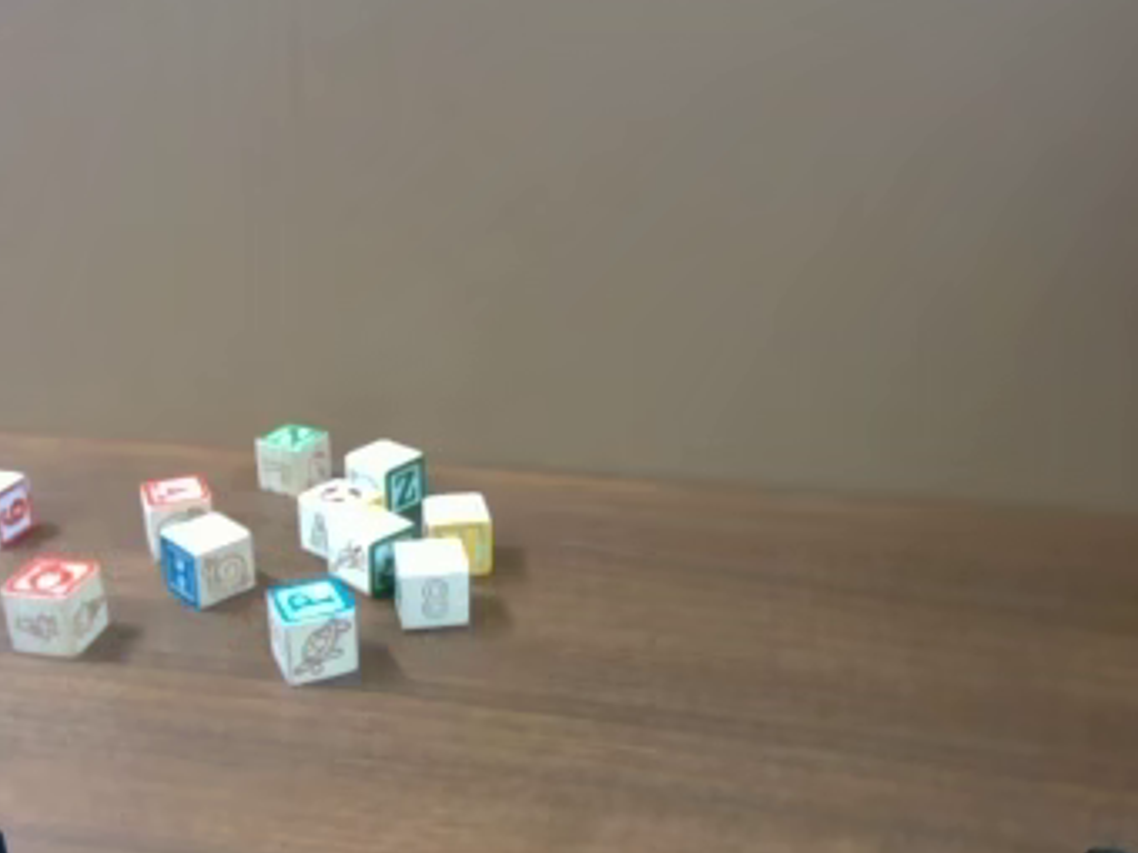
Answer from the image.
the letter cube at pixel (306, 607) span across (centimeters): 3.2
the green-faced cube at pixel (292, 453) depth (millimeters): 589
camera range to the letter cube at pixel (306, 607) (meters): 0.431
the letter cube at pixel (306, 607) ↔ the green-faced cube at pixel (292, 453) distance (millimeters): 177
